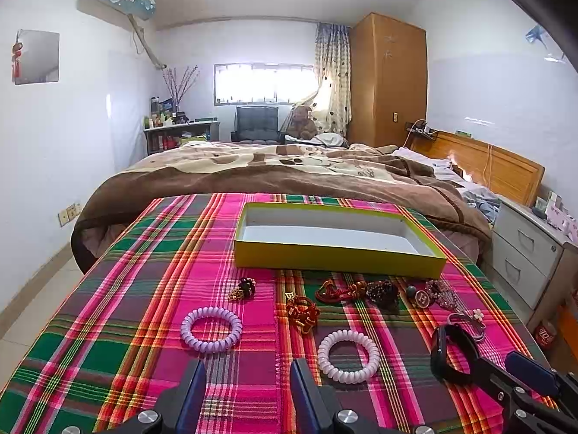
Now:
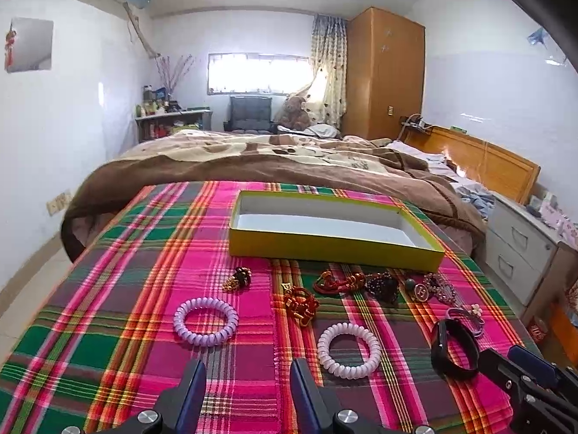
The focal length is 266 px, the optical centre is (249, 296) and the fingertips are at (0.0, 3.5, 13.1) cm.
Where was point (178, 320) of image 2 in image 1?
[185, 328]
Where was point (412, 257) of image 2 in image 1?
[414, 265]
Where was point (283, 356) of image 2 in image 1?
[284, 362]
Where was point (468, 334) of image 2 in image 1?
[469, 339]
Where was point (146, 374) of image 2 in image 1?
[154, 379]
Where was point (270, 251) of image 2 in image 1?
[274, 262]
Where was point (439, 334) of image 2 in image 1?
[438, 339]
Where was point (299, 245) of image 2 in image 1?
[303, 255]
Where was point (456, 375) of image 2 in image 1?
[456, 380]
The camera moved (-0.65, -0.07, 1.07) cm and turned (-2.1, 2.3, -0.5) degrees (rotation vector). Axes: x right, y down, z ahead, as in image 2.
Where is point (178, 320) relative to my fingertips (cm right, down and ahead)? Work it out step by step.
Same point in image 1: (185, 328)
Lens distortion: small
Without the rotation = (185, 328) rotated by (2.1, -2.3, 0.5) degrees = (174, 318)
Parallax in x = 174 − 178 = -4 px, too small to triangulate
Estimated depth ≈ 21.1 cm
Right of the camera ≈ -5.8 cm
Down from the camera ≈ 1.9 cm
Offset = (right, down, depth) − fingertips = (-5.8, 1.9, 21.1) − (0.0, 3.5, 13.1) = (-5.8, -1.6, 8.0) cm
Between the fingers? no
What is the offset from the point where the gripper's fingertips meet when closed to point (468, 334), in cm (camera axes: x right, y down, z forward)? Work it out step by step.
Same point in image 1: (469, 339)
Lens distortion: too large to triangulate
Estimated depth ≈ 18.8 cm
Right of the camera ≈ 20.9 cm
Down from the camera ≈ 3.6 cm
Offset = (right, down, depth) − fingertips = (20.9, 3.6, 18.8) − (0.0, 3.5, 13.1) = (20.9, 0.1, 5.7) cm
Between the fingers? no
